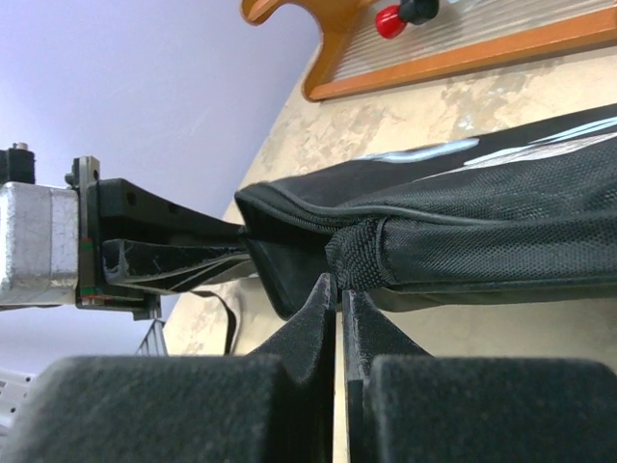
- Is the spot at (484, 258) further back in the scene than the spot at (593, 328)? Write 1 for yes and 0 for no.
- 0
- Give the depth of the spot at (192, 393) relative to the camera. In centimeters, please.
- Roughly 3.3 centimeters from the viewpoint.
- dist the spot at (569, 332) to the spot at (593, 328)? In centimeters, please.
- Just about 1.3 centimeters.
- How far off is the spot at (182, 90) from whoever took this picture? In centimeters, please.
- It's roughly 80.0 centimeters from the lens.
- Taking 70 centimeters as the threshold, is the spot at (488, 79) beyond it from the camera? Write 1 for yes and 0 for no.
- 0
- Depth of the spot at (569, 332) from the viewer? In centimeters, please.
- The camera is 21.4 centimeters from the spot at (569, 332).
